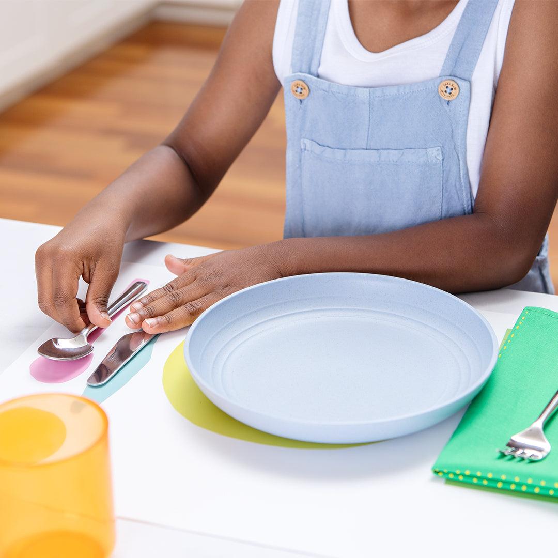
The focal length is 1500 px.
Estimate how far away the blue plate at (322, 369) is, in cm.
123.2
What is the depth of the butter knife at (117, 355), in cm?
124.9
